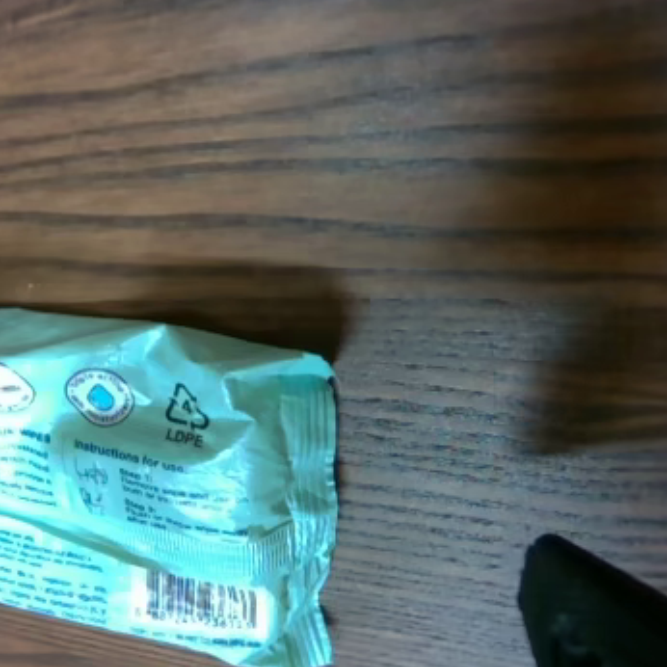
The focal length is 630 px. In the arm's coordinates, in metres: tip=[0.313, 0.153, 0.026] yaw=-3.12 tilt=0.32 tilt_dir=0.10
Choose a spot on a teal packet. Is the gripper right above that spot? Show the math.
Teal packet: pixel (112, 446)
Going straight down, the gripper lands at: (276, 484)
Gap right in the image ≈ -0.029 m
Gap up in the image ≈ 0.005 m
Image right, in the arm's axes = (cos(yaw), sin(yaw)) = (cos(-3.12), sin(-3.12)) = (-1.000, -0.022)
Image up, in the arm's axes = (-sin(yaw), cos(yaw)) = (0.022, -1.000)
Move = gap right × image right + gap up × image up = -0.029 × (-1.000, -0.022) + 0.005 × (0.022, -1.000) = (0.029, -0.004) m
New position = tip + move = (0.313, 0.153) + (0.029, -0.004) = (0.342, 0.149) m
Length of the move = √(0.029² + (-0.004)²) = 0.029 m
Lined up (within 0.02 m)? 0.029 ≥ 0.02, so no
